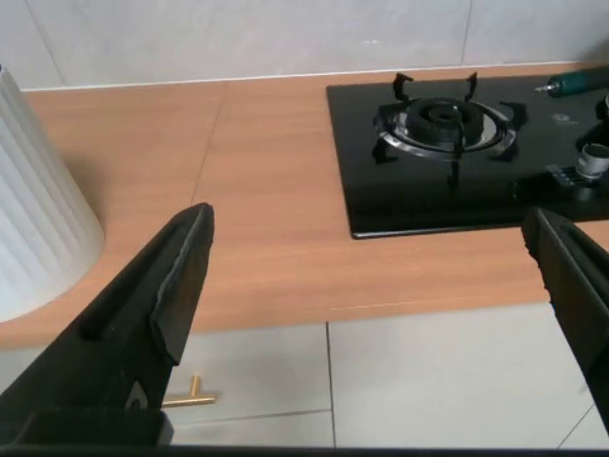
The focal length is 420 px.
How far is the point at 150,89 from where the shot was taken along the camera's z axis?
0.83 metres

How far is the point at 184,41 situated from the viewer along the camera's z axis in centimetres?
80.9

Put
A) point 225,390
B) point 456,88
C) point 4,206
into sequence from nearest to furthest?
1. point 4,206
2. point 225,390
3. point 456,88

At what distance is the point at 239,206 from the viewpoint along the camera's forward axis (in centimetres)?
53.0

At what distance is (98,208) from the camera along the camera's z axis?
0.54m

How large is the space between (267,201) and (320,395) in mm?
267

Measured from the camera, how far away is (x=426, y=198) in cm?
51.5

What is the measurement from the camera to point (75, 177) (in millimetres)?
595

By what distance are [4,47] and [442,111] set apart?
2.642ft

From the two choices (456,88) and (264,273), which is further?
(456,88)

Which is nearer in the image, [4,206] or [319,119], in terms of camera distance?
[4,206]

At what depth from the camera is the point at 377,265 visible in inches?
17.27

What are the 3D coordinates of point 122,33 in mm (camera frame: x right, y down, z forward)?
(-336, -363, 798)

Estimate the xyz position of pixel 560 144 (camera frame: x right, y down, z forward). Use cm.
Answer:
(38.4, -12.7, 59.0)

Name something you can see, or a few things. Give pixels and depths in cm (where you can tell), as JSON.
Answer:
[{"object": "holder", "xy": [0, 191], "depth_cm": 36.7}, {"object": "burner ring", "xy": [452, 121]}]

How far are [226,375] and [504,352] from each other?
1.140ft

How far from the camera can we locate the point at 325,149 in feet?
2.05

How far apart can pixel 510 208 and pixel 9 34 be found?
2.980 ft
